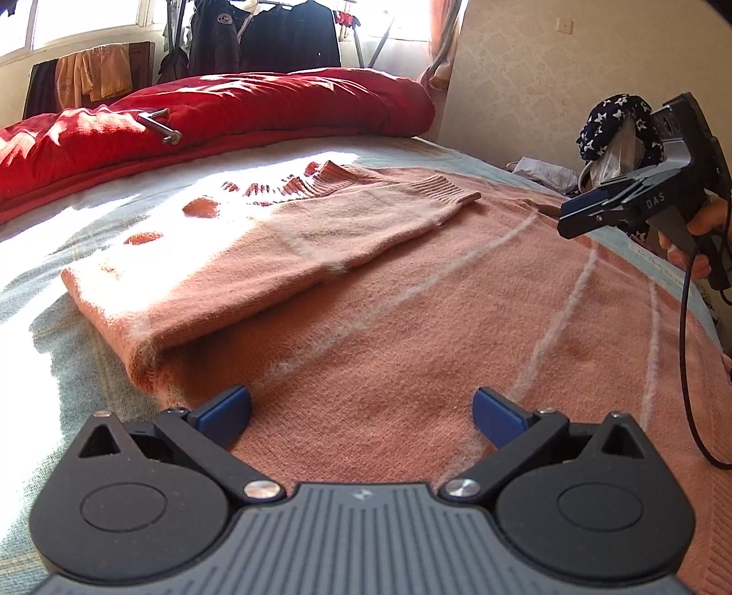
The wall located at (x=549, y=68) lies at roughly 1.21 m from the camera.
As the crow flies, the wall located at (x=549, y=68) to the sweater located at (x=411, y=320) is 1.84 m.
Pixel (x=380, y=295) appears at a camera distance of 0.20 m.
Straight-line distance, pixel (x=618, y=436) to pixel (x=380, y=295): 0.15 m.
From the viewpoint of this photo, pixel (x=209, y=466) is 0.07 m away.
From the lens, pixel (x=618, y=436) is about 0.07 m away.
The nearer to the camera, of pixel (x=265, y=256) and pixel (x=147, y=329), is pixel (x=147, y=329).
